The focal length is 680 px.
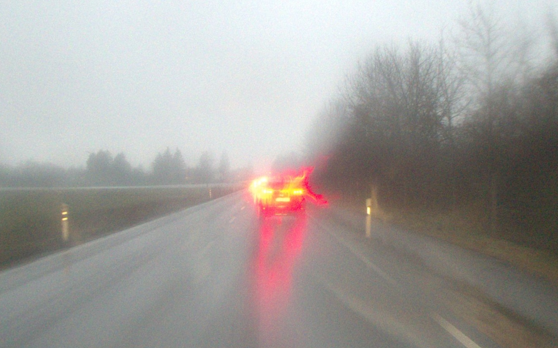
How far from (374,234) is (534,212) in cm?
808

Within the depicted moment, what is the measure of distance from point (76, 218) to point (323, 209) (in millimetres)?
8983

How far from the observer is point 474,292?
1018 centimetres

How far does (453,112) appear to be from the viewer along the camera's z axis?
128 feet

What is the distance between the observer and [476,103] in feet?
82.2

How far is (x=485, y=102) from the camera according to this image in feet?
73.8

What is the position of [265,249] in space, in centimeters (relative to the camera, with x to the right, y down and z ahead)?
(-49, 259, 2441)

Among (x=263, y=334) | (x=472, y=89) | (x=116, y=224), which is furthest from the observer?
(x=472, y=89)

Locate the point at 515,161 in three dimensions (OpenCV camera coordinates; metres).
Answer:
(7.59, -0.37, 21.63)

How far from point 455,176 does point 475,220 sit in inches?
344

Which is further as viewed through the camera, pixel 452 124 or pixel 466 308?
pixel 452 124

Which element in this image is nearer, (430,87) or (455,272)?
(455,272)

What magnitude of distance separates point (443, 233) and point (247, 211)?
6.93 meters

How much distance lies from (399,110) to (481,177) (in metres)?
27.6

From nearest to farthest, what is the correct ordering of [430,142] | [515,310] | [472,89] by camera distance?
1. [515,310]
2. [472,89]
3. [430,142]

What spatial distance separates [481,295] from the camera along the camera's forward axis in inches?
391

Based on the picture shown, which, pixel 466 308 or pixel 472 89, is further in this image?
pixel 472 89

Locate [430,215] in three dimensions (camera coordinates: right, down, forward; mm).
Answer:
(6876, 1803, 30652)

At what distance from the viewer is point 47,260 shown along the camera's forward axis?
1455cm

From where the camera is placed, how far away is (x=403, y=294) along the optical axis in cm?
950

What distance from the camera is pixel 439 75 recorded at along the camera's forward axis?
3974cm

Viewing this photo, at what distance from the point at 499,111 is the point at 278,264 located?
30.0 ft

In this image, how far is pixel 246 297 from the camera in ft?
29.6
